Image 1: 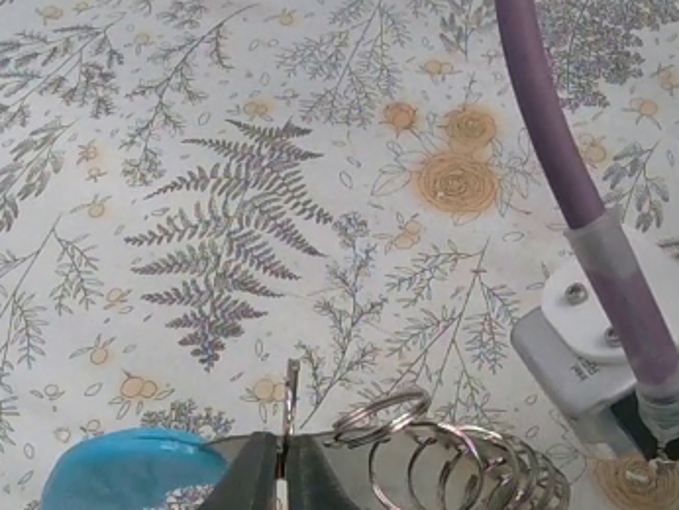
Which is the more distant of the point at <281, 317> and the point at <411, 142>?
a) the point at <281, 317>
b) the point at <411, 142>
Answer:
b)
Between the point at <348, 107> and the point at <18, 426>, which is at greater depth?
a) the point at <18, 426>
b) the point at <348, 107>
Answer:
b)
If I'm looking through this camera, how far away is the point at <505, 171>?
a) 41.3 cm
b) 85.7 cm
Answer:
a)
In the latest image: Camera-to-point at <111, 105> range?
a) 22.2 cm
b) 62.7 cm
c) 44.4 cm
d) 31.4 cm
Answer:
c)
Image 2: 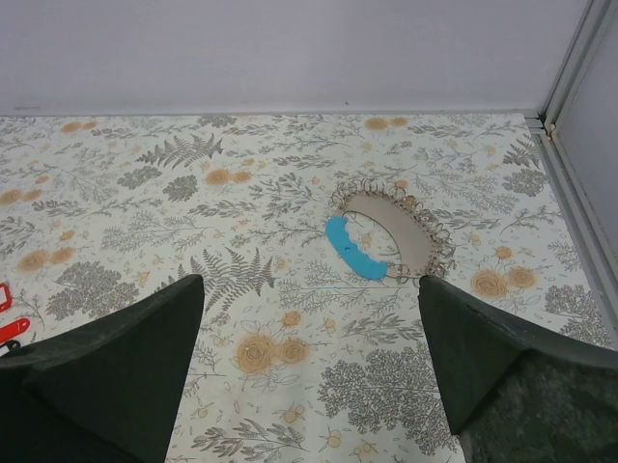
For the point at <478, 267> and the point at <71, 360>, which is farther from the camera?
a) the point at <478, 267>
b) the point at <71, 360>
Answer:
a)
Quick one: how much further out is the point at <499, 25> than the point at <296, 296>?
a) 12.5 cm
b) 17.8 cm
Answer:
a)
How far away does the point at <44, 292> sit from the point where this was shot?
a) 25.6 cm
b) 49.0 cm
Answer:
b)
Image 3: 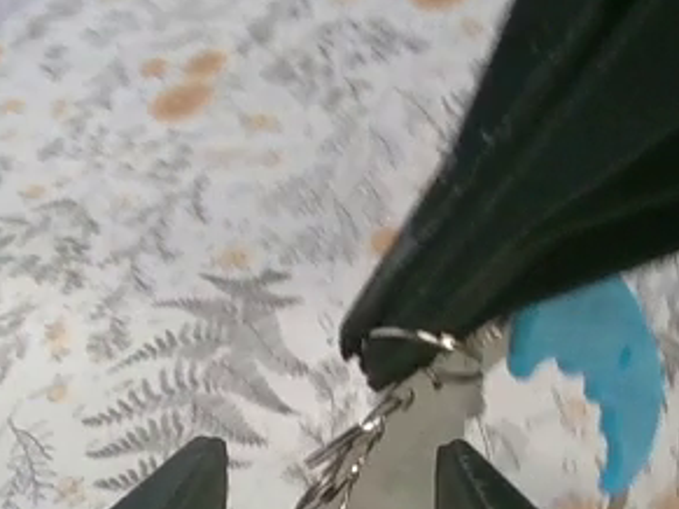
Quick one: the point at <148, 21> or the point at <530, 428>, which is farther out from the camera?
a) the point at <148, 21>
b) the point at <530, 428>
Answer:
a)
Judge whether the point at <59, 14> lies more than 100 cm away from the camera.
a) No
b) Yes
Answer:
a)
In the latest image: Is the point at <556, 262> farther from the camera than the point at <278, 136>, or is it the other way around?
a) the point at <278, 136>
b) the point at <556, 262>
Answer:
a)
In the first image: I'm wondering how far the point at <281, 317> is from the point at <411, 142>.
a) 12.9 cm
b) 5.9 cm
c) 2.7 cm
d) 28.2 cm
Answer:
a)
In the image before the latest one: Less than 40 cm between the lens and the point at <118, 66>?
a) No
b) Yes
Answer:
a)
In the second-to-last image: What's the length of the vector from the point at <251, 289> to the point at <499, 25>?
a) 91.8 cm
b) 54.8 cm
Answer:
b)
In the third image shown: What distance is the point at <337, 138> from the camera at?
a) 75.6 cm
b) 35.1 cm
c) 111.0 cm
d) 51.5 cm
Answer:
d)
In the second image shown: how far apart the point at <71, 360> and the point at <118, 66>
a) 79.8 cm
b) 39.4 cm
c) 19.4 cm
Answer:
a)
